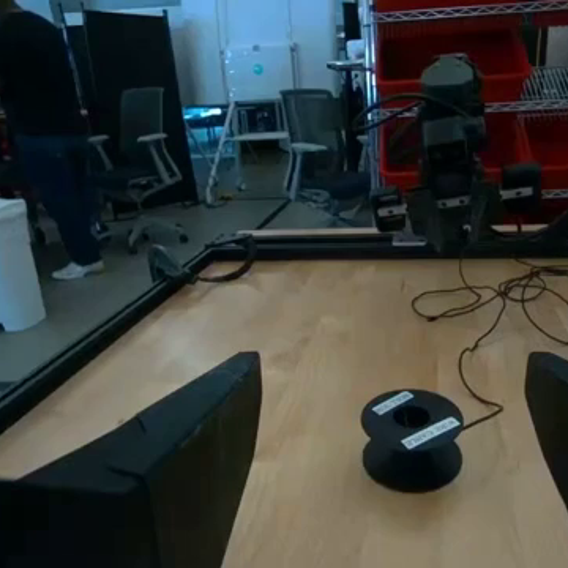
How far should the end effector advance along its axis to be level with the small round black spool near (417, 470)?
The small round black spool near (417, 470): 0.175m.
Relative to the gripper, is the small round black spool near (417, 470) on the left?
no
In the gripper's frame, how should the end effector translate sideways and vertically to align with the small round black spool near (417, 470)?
Shift 0.029m to the right and 0.169m down.
